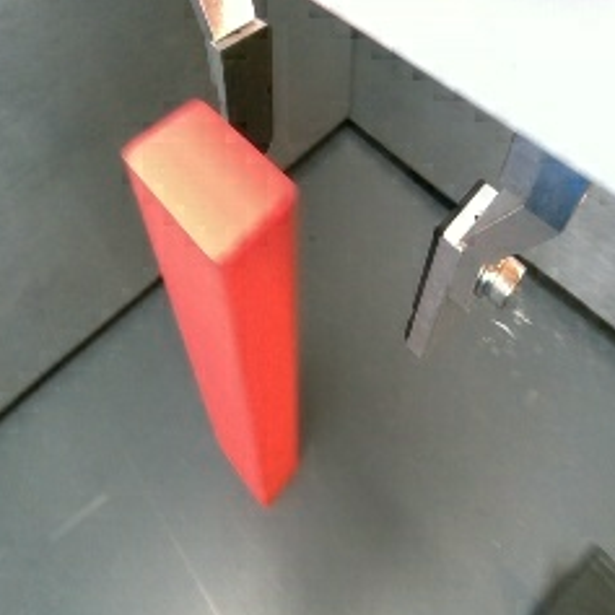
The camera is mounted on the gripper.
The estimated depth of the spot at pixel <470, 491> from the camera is 21.7 centimeters.
